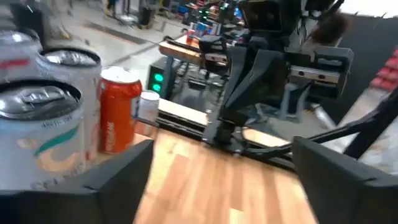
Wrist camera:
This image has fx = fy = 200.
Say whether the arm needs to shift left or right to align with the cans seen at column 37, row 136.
left

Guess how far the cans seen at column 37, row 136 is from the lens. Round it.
14 cm

